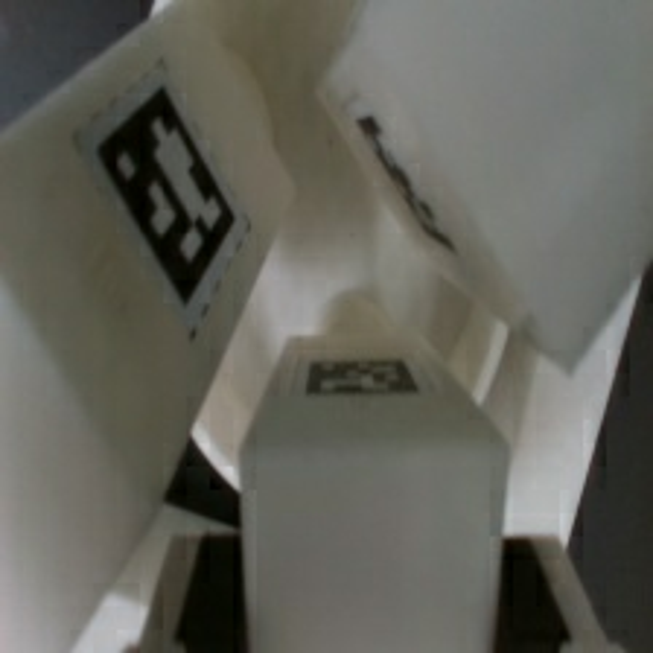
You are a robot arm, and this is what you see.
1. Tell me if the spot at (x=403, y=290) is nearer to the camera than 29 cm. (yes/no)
Yes.
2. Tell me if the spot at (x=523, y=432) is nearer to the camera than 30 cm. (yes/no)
Yes.
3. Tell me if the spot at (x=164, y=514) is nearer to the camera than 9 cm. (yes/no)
No.
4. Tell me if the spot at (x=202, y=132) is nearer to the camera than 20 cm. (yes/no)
Yes.
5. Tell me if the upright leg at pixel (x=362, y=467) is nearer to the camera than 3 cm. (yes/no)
No.
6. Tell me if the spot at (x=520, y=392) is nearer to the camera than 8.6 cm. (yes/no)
No.
